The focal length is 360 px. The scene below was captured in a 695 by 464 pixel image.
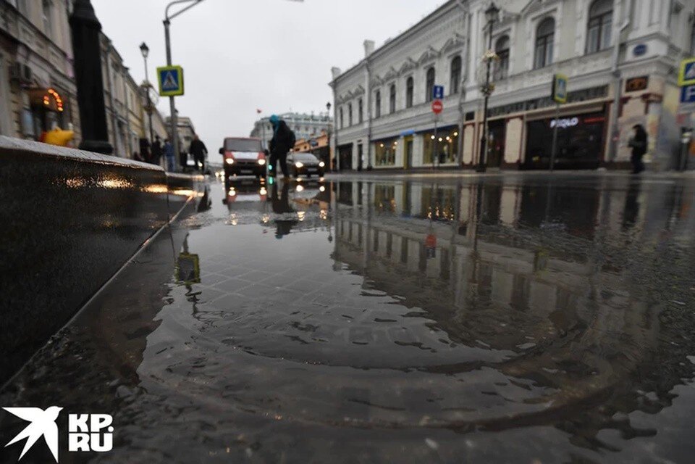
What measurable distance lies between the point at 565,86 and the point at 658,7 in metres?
4.27

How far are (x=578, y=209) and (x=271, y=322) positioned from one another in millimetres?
4673

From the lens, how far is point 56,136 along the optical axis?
22.1 feet

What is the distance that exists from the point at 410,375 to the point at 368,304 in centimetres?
56

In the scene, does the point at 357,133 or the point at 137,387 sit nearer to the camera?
the point at 137,387

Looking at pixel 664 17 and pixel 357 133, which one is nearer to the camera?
pixel 664 17

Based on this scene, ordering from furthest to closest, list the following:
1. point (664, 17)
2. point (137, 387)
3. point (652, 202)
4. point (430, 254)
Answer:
1. point (664, 17)
2. point (652, 202)
3. point (430, 254)
4. point (137, 387)

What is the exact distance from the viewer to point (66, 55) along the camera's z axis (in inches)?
612

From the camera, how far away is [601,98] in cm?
1667

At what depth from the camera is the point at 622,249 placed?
8.30ft

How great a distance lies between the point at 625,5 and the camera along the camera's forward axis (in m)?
15.7

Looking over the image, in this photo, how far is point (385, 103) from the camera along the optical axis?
3222cm

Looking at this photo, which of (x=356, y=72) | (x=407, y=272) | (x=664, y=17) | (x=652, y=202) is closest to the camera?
(x=407, y=272)

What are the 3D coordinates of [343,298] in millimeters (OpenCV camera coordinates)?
(-18, 304, 1664)

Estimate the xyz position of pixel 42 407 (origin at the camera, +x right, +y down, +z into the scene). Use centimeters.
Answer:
(-78, 45, 93)

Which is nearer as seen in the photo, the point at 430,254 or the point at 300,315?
the point at 300,315

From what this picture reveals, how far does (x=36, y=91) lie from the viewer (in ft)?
38.9

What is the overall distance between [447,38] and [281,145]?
18.9 m

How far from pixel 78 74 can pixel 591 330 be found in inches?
152

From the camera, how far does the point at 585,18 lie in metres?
17.0

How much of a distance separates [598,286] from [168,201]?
14.0 ft

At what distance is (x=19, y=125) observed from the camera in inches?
445

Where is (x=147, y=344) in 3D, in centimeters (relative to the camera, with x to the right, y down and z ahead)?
(-69, 39, 125)
